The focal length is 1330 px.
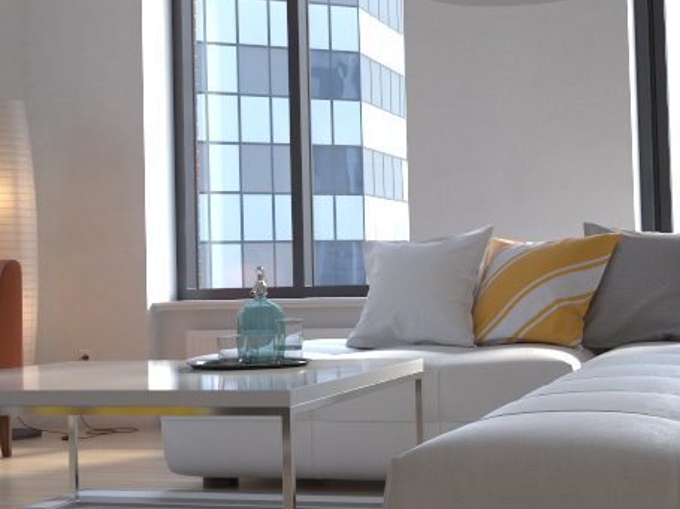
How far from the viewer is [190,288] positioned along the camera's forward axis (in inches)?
264

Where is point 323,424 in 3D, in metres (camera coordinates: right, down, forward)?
(-0.05, 0.53, 4.14)

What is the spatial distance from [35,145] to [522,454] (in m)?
5.10

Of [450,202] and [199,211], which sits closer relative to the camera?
[450,202]

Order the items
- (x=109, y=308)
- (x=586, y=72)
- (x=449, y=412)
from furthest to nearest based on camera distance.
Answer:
(x=109, y=308) > (x=586, y=72) > (x=449, y=412)

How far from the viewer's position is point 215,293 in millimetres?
6613

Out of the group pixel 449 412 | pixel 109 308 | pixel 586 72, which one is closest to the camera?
pixel 449 412

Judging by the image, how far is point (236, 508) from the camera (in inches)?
150

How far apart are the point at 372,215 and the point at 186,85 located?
118 centimetres

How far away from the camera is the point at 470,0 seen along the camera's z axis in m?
3.80

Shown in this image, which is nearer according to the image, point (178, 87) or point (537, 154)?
point (537, 154)

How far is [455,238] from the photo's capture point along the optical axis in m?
4.84

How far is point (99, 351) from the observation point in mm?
6426

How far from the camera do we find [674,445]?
183cm

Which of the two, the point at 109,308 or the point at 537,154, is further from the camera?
the point at 109,308

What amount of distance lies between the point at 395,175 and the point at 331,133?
15.5 inches

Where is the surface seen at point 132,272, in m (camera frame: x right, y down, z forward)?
(-1.00, 0.09, 6.38)

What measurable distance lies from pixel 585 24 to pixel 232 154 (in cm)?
196

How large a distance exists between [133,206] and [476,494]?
4.75 metres

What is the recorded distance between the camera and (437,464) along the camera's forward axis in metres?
1.85

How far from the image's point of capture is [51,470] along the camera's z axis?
4.89 metres

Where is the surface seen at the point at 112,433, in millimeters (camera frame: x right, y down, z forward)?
(-1049, 827, 6141)

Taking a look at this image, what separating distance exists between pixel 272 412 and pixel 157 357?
3883mm
